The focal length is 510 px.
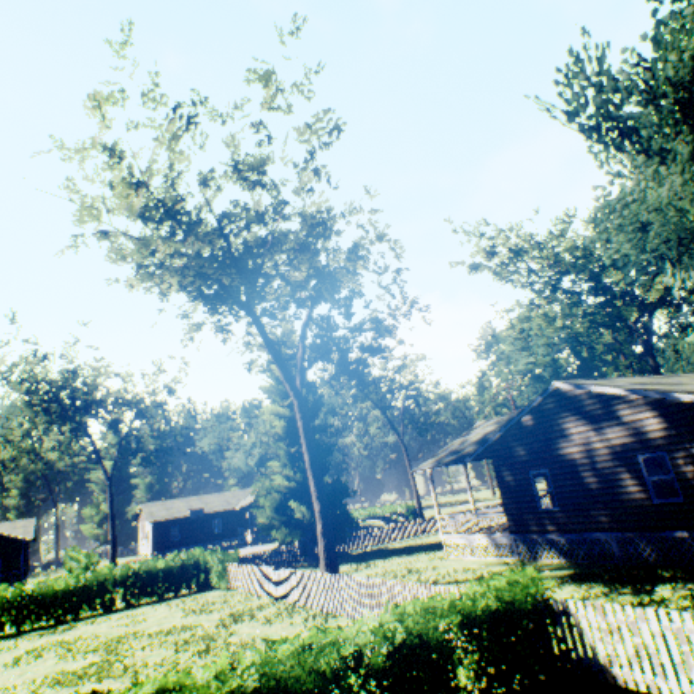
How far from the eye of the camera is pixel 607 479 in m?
19.4

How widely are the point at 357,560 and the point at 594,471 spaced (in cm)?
1747

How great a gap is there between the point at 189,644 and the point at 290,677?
1202cm

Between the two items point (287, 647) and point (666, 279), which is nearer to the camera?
point (287, 647)

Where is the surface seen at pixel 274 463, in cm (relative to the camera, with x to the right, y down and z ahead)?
(-491, 771, 3476)

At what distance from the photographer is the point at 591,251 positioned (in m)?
42.3

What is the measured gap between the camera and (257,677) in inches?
299

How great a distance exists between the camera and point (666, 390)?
683 inches

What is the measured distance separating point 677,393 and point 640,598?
6239 millimetres

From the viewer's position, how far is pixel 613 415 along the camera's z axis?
19024 mm

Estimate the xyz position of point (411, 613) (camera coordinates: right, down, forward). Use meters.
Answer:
(1.04, 4.37, 8.78)

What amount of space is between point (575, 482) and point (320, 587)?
10.5 meters

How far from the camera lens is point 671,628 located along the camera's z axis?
8.37 metres

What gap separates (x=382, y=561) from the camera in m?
29.9

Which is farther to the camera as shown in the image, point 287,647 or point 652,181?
point 652,181

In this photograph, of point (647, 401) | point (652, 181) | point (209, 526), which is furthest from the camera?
point (209, 526)

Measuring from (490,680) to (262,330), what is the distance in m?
17.7

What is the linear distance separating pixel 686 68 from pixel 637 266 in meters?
16.2

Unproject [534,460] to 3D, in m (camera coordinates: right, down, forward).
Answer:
(7.94, 4.72, 22.19)

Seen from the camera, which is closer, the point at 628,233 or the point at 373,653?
the point at 373,653

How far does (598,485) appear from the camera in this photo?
19.7 m

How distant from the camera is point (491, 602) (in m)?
9.57

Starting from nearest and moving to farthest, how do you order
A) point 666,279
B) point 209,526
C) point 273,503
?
point 666,279 → point 273,503 → point 209,526
